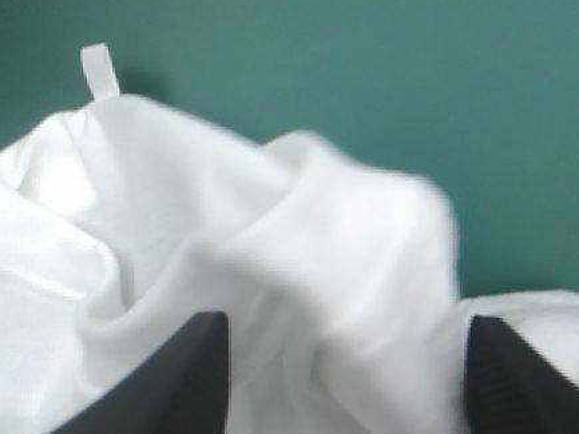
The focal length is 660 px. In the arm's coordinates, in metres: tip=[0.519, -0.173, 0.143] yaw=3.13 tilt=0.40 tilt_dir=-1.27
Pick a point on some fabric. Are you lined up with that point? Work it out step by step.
Fabric: pixel (30, 218)
Going straight down, the gripper lands at: (374, 301)
Offset right in the picture ≈ -0.090 m
Offset up in the picture ≈ 0.023 m
Picture right, in the arm's axes = (cos(yaw), sin(yaw)) = (cos(3.13), sin(3.13)) = (-1.000, 0.012)
Picture up, in the arm's axes = (-sin(yaw), cos(yaw)) = (-0.012, -1.000)
Move = offset right × picture right + offset up × picture up = -0.090 × (-1.000, 0.012) + 0.023 × (-0.012, -1.000) = (0.090, -0.024) m
Target = tip + move = (0.519, -0.173) + (0.090, -0.024) = (0.609, -0.197) m
Distance to move = √(0.090² + (-0.024)²) = 0.093 m
Lined up (within 0.02 m)? 0.093 ≥ 0.02, so no
